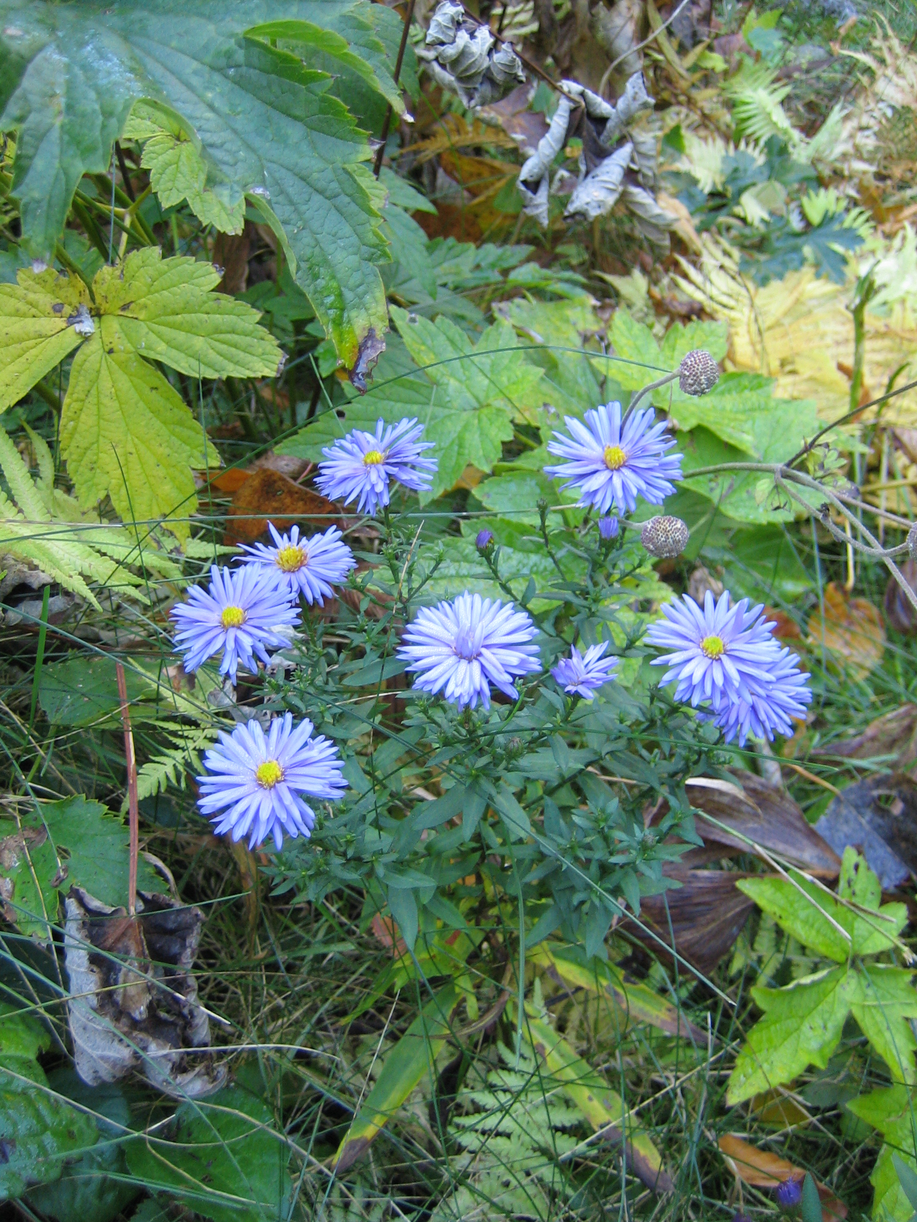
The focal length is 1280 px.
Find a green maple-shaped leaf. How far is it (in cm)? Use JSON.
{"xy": [441, 395], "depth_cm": 46.9}
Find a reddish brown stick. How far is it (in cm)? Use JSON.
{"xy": [129, 788], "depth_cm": 35.2}
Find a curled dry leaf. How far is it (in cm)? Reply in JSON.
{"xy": [137, 995], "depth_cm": 33.2}
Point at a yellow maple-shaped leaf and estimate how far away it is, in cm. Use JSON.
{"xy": [131, 435], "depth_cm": 38.6}
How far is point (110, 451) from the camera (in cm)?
38.4
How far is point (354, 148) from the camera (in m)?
0.337
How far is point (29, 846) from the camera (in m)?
0.348
